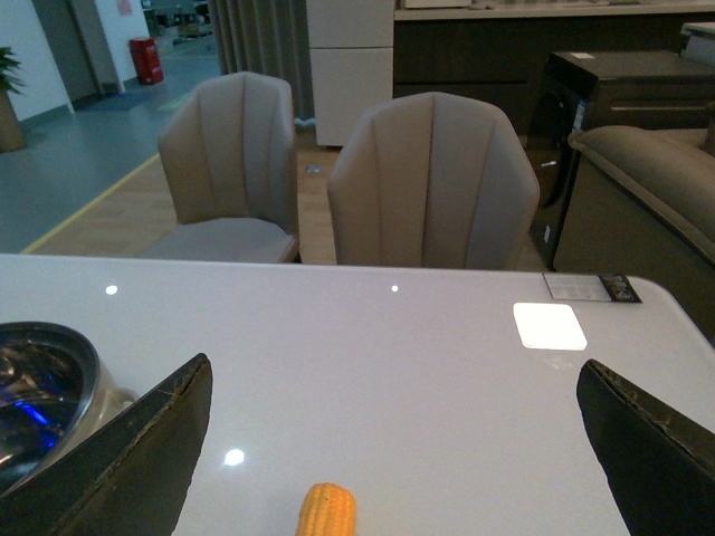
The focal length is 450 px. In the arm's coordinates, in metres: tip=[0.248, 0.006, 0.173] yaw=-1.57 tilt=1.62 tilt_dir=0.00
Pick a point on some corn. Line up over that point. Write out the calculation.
Corn: at (329, 508)
Where the gripper would land: below the image
Offset right in the image ≈ -0.041 m
Offset up in the image ≈ 0.157 m
Image right, in the arm's axes = (cos(yaw), sin(yaw)) = (cos(-1.57), sin(-1.57)) = (0.001, -1.000)
Image up, in the arm's axes = (-sin(yaw), cos(yaw)) = (1.000, 0.001)
Move = offset right · image right + offset up · image up = -0.041 · (0.001, -1.000) + 0.157 · (1.000, 0.001) = (0.157, 0.041) m
Target = tip + move = (0.248, 0.006) + (0.157, 0.041) = (0.405, 0.047) m
Length of the move = √(0.157² + 0.041²) = 0.162 m
Lined up to begin with (within 0.02 m)? 0.162 ≥ 0.02, so no
